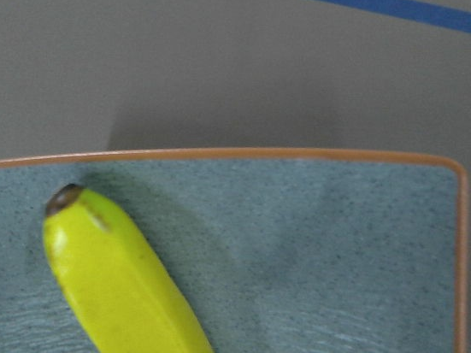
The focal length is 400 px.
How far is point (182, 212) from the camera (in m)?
0.182
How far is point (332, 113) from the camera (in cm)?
21.4
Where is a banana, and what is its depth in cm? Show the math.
Location: (120, 292)
Edges: (73, 312), (157, 257)
Size in the image = √((157 − 73)² + (312 − 257)²) = 100 px
True size ≈ 4.1 cm
Distance from the camera = focal length × true size / size in the image = 400 × 4.1 / 100 = 16.4 cm
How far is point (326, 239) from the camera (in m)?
0.172
